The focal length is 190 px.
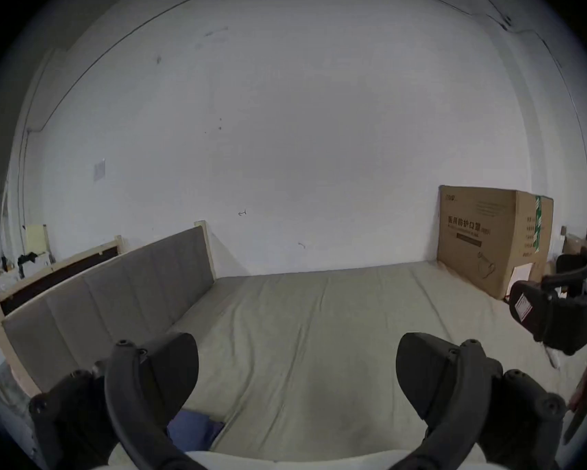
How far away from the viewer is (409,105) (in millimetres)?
893

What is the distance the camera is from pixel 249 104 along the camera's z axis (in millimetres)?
976

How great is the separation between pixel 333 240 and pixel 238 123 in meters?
0.891

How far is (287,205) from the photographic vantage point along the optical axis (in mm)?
1092

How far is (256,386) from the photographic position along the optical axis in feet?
1.304

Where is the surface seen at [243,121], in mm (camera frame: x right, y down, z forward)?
(-292, -670, 1002)

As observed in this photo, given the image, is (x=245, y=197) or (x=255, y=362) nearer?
(x=255, y=362)

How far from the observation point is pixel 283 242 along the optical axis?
1.139 meters

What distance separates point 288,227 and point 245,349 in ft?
2.354

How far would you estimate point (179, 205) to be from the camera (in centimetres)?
113.7

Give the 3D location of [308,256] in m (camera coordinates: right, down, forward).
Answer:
(0.090, 0.130, 1.145)

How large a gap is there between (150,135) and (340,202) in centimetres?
140.8

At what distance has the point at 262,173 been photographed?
41.85 inches

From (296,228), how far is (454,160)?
1144 millimetres

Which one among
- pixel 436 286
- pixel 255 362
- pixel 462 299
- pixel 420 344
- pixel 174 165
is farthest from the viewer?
pixel 174 165

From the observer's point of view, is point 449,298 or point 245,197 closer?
point 449,298

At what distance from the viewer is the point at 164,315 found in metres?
0.647

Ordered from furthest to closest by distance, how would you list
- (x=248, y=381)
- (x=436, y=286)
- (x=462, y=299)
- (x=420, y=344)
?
(x=436, y=286)
(x=462, y=299)
(x=248, y=381)
(x=420, y=344)

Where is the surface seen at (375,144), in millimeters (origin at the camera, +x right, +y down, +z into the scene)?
(461, -524, 978)

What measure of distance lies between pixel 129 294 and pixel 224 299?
0.476 metres

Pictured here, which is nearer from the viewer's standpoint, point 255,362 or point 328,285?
point 255,362

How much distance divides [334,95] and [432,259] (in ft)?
3.933

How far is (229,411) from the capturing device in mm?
317
